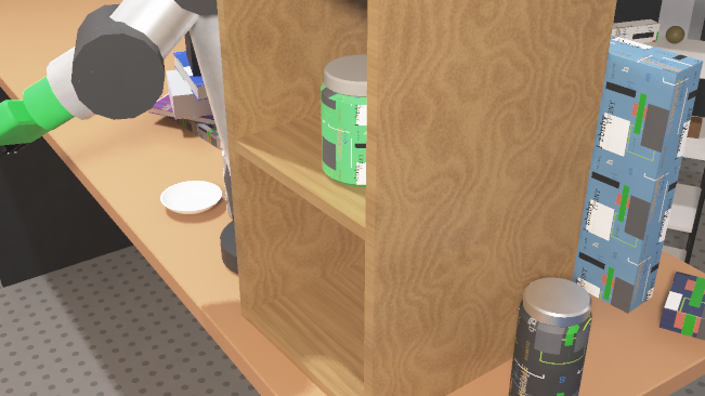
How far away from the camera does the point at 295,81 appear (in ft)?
3.042

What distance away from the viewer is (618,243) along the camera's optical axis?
101.9 centimetres

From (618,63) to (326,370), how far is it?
18.07 inches

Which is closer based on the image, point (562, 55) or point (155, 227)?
point (562, 55)

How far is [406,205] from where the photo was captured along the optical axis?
2.472 feet

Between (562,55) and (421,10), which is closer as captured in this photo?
(421,10)

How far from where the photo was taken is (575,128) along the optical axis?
0.866 meters

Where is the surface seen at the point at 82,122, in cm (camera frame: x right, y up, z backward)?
(-48.6, 13.6, -152.1)

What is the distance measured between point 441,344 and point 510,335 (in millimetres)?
113

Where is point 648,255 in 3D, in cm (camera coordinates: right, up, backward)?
(34.5, -6.8, -101.8)

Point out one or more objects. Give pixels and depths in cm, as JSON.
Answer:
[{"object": "box", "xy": [697, 307], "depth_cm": 100.7}, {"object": "jar", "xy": [549, 353], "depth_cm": 81.9}, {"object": "bowl", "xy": [191, 197], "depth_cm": 127.9}]

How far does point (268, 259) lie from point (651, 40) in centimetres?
146.9

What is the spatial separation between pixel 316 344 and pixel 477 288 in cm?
20.7

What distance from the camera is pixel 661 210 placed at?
39.11 inches

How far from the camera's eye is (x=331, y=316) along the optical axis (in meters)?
1.015

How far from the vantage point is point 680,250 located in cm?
241.0

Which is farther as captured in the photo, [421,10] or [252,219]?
[252,219]

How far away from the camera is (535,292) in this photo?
2.720ft
